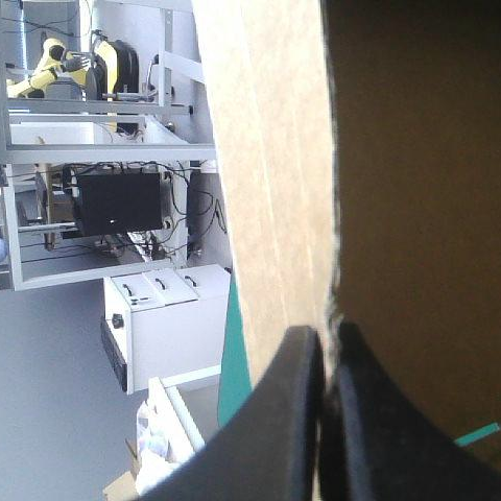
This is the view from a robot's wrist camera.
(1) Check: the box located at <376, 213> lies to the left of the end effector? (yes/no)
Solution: no
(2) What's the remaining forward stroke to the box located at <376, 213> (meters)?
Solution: 0.080 meters
